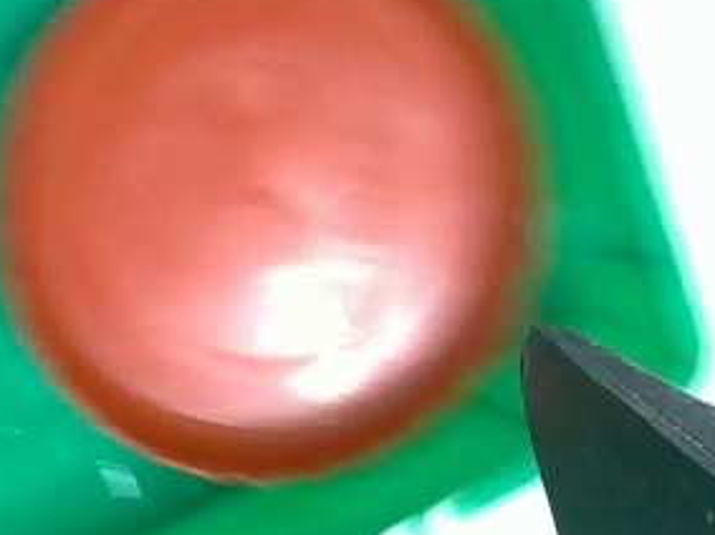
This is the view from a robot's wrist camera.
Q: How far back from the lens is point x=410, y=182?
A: 13.0 inches
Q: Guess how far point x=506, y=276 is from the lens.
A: 13.5 inches
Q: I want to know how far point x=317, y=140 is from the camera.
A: 12.6 inches
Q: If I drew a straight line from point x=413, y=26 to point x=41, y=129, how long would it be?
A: 4.9 inches
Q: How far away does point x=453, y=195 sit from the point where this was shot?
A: 13.2 inches
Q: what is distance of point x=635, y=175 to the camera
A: 12.2 inches
